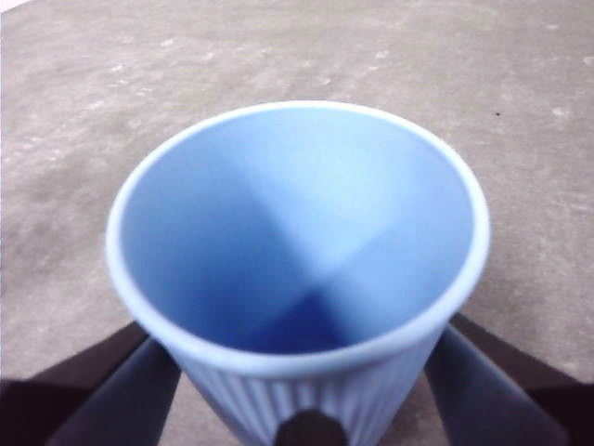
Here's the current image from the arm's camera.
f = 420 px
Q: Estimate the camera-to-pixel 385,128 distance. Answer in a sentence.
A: Pixel 385,128 sits about 0.10 meters away.
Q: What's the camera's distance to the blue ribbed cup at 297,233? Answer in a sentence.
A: It's about 0.13 meters away.
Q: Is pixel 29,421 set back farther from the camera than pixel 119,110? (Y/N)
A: N
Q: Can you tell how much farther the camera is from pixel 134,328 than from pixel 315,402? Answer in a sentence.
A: It's 0.03 meters deeper.
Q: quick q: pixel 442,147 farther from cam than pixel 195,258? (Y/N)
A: N
